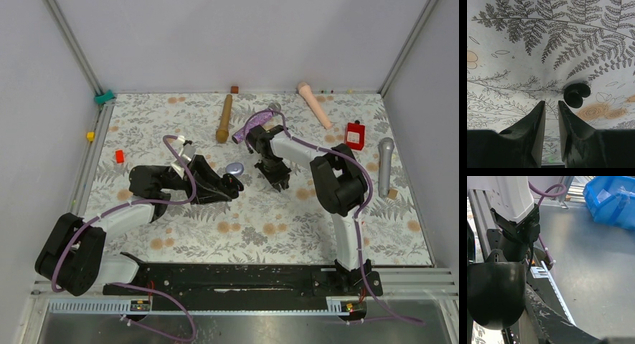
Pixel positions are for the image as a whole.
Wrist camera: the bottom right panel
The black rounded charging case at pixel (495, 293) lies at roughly 3.7 inches from the camera.
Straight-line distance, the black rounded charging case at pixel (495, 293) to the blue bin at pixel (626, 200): 30.2 inches.
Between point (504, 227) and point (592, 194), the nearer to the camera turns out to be point (504, 227).
